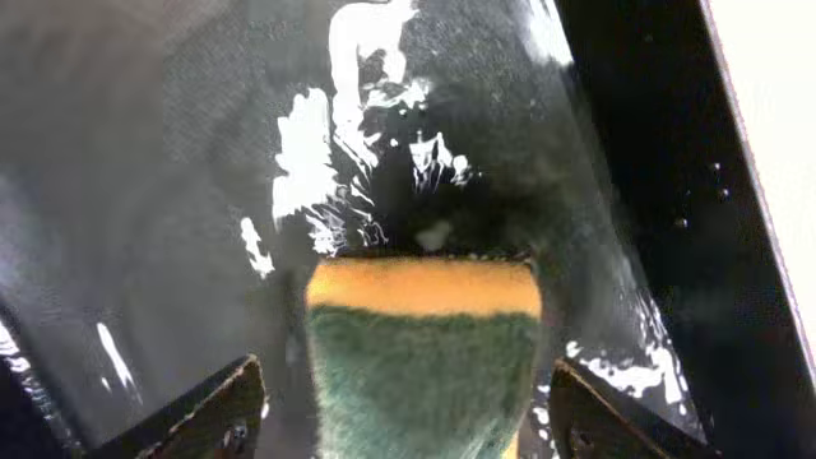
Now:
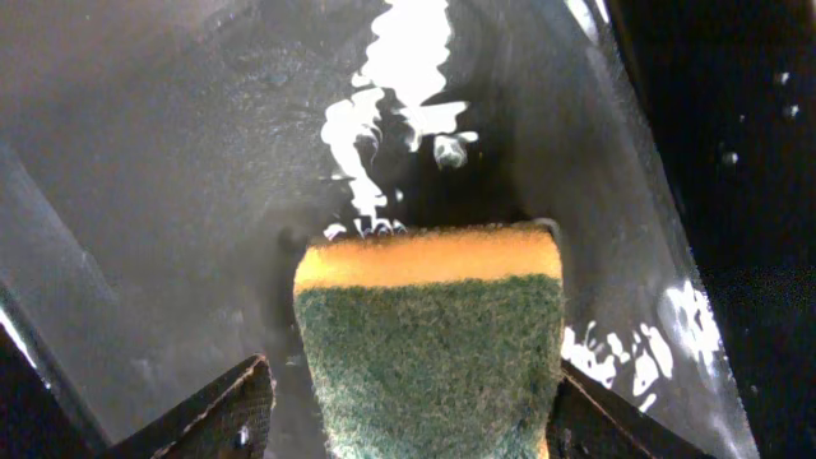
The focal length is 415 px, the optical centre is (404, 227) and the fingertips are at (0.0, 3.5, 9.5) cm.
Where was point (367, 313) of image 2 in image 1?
[369, 336]
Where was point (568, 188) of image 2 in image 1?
[548, 229]
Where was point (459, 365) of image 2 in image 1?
[446, 391]
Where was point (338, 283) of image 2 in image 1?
[345, 304]
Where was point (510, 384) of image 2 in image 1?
[489, 409]
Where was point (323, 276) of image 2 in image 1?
[332, 294]
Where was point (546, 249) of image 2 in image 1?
[528, 288]
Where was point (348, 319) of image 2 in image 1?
[352, 338]
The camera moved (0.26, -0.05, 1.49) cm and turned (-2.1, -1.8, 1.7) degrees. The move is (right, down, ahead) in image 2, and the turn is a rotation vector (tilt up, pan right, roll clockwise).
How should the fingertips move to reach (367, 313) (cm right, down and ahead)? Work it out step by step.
Same point in image 1: (369, 336)
Lens distortion: small
Corrected for the turn = (369, 336) rotated by (2.1, 1.8, -1.7) degrees = (385, 320)
Parallax in x = 385 − 367 = 18 px
Pixels from centre = 385 − 404 = -19 px
Depth = (focal length × move right − pixels from centre × move ahead) ÷ parallax = (415 × 0.26 − (-19) × 1.49) ÷ 18 = (107.9 − (-28.31)) ÷ 18 = 136.21 ÷ 18 = 7.6 cm
Right of the camera = (x − centre x) × depth ÷ focal length = (367 − 404) × 7.6 ÷ 415 = -0.7 cm
Down from the camera = (y − centre y) × depth ÷ focal length = (313 − 227) × 7.6 ÷ 415 = 1.6 cm
Offset = (right, down, depth) − fingertips = (-0.7, 1.6, 7.6) − (0.0, 3.5, 9.5) = (-0.7, -1.9, -1.9) cm
Between the fingers? no
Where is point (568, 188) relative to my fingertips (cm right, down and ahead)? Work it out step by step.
Same point in image 1: (548, 229)
Lens distortion: too large to triangulate
Depth by eye ≈ 9.9 cm
Right of the camera = (x − centre x) × depth ÷ focal length = (568 − 404) × 9.9 ÷ 415 = 3.9 cm
Down from the camera = (y − centre y) × depth ÷ focal length = (188 − 227) × 9.9 ÷ 415 = -0.9 cm
Offset = (right, down, depth) − fingertips = (3.9, -0.9, 9.9) − (0.0, 3.5, 9.5) = (3.9, -4.4, 0.4) cm
Between the fingers? no
